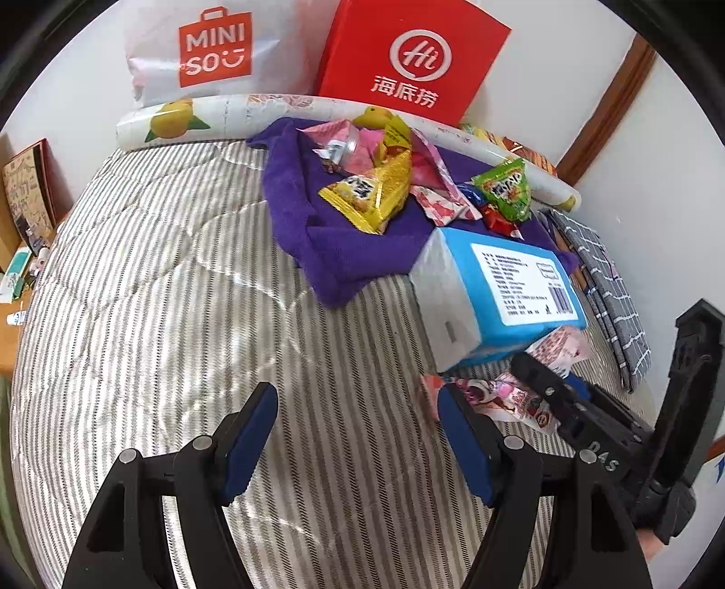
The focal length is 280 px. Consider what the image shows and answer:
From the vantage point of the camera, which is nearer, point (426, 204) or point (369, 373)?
point (369, 373)

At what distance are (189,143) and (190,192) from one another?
114mm

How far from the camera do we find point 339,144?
232 mm

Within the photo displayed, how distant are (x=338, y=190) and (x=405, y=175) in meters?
0.06

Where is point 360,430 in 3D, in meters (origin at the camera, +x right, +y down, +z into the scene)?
(0.001, 0.069, 0.156)

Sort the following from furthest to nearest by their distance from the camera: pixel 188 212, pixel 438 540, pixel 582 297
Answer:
pixel 582 297, pixel 188 212, pixel 438 540

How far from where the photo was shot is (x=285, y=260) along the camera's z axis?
8.05 inches

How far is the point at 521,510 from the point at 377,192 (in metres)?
0.23

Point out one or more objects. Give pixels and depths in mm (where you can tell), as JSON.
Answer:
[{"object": "red paper bag", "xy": [407, 55]}, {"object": "striped quilt", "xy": [181, 281], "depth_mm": 170}, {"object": "white shopping bag", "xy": [203, 45]}, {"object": "lemon-printed roll", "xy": [181, 120], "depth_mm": 210}, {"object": "purple towel", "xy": [295, 203], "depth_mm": 181}]

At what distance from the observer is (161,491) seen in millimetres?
56

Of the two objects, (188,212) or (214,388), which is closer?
(214,388)

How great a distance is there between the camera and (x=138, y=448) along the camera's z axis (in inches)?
4.31

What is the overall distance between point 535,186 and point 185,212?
0.56 m

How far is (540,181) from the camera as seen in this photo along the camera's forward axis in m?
0.41

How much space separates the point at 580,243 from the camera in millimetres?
339

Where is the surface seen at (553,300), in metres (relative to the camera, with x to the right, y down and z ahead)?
(0.159, -0.012, 0.185)

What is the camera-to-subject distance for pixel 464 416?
3.43 inches

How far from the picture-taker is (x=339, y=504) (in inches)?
5.15
